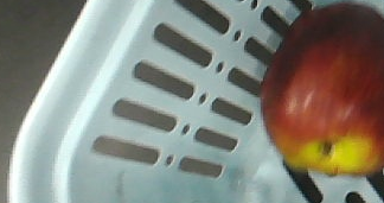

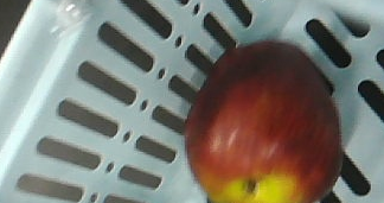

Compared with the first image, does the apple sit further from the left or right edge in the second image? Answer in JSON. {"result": "right"}
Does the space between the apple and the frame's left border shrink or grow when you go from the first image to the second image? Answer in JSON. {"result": "shrink"}
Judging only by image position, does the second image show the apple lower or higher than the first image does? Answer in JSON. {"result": "lower"}
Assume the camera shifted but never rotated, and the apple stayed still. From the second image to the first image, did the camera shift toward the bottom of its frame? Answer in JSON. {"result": "yes"}
